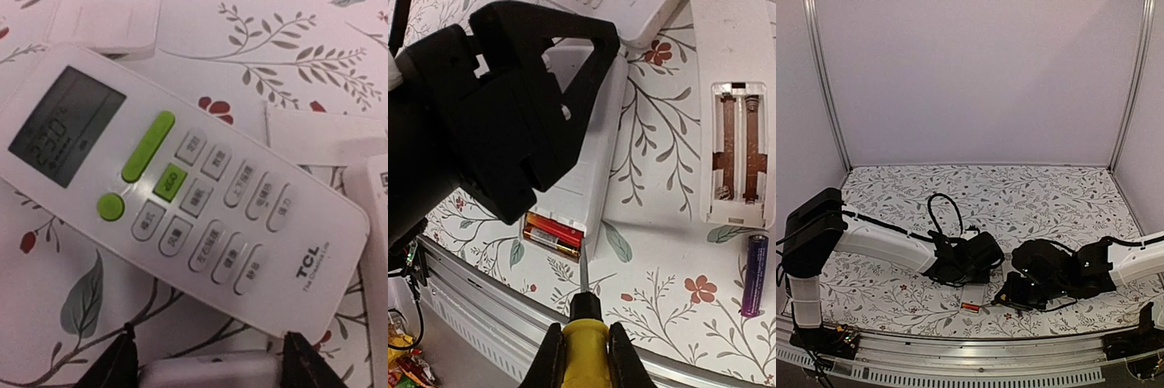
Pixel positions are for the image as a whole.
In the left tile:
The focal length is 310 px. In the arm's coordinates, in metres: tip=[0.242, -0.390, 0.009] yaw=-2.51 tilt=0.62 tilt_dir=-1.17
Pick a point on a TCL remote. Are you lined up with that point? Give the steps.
TCL remote: pixel (175, 194)
Spot straight below the gripper: (210, 348)
Offset right in the image ≈ -0.012 m
Offset up in the image ≈ 0.050 m
Image right, in the arm's axes = (cos(yaw), sin(yaw)) = (cos(-2.51), sin(-2.51)) = (-0.807, -0.590)
Image up, in the arm's axes = (-sin(yaw), cos(yaw)) = (0.590, -0.807)
Move = offset right × image right + offset up × image up = -0.012 × (-0.807, -0.590) + 0.050 × (0.590, -0.807) = (0.039, -0.033) m
Goal = tip + move = (0.242, -0.390) + (0.039, -0.033) = (0.281, -0.423) m
Length of the move = √(0.039² + (-0.033)²) = 0.051 m
Lined up (within 0.02 m)? 0.051 ≥ 0.02, so no
